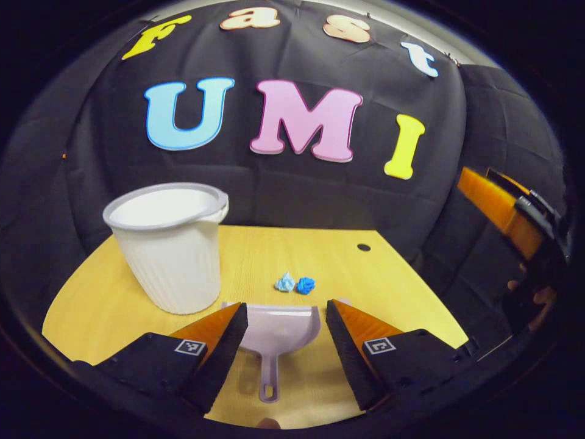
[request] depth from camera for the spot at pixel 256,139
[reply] 0.489 meters
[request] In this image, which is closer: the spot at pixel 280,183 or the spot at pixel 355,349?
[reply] the spot at pixel 355,349
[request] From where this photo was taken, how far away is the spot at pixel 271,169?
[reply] 0.540 meters
